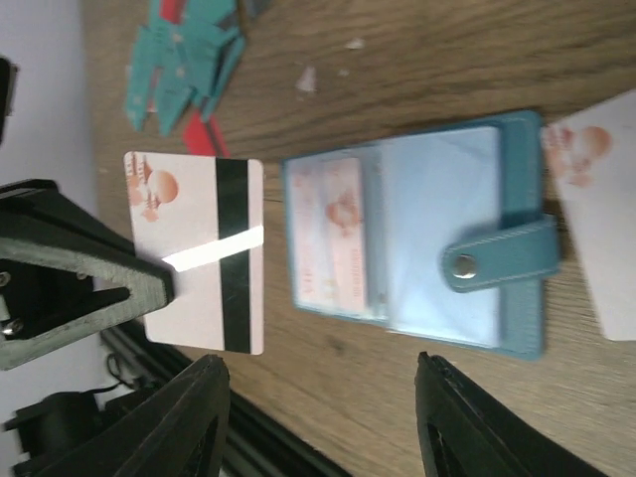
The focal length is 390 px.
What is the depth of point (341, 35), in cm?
22.2
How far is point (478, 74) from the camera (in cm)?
17.0
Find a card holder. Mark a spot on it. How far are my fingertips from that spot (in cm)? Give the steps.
Where the fingertips would meet: at (322, 378), depth ~ 9.5 cm
Card holder: at (444, 250), depth ~ 17.2 cm
Ahead = object depth - fingertip depth = 17.2 - 9.5 = 7.7 cm
Right of the fingertips ~ 5.5 cm
Down from the fingertips ~ -2.9 cm
Straight-line distance = sqrt(ahead**2 + right**2 + down**2) = sqrt(7.7**2 + 5.5**2 + (-2.9)**2) = 9.9 cm
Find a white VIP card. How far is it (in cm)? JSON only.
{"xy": [195, 204], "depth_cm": 14.8}
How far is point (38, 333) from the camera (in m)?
0.159
